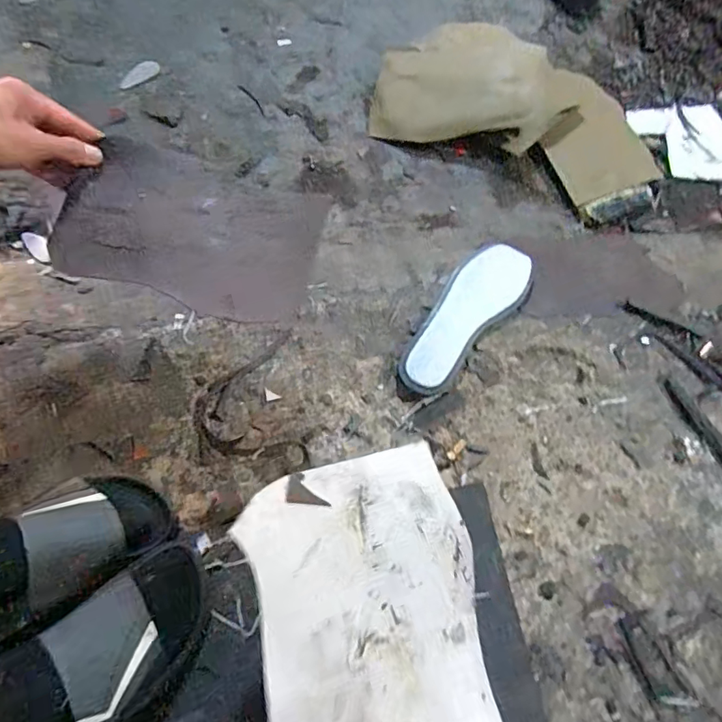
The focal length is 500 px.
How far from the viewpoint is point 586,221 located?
785 mm

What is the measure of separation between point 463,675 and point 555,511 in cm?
22.0

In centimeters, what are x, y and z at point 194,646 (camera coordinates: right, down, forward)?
(-15.8, 27.1, 47.6)

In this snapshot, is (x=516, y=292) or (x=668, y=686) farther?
(x=516, y=292)

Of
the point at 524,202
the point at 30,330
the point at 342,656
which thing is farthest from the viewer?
the point at 524,202

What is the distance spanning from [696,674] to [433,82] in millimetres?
873

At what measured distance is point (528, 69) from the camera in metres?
0.800

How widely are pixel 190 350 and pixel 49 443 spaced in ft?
0.584

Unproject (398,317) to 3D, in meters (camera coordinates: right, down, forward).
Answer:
(0.048, -0.056, 0.644)

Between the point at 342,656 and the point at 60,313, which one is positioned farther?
the point at 60,313

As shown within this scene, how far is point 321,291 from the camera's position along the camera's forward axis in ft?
2.174

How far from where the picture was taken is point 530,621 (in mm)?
525

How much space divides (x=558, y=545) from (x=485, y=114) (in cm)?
64.7

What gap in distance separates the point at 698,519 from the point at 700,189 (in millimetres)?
559

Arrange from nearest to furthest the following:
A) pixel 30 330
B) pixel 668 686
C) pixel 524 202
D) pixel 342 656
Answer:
pixel 342 656, pixel 668 686, pixel 30 330, pixel 524 202

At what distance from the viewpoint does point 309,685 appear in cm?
39.3

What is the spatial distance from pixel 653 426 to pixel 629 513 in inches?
4.58

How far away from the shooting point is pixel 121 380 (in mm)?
584

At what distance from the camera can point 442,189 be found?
31.48 inches

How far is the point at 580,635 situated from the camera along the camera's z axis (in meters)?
0.521

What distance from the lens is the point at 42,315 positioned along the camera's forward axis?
606mm

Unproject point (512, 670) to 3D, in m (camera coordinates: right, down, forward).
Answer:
(0.154, 0.313, 0.508)

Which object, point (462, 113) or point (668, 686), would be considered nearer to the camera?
point (668, 686)
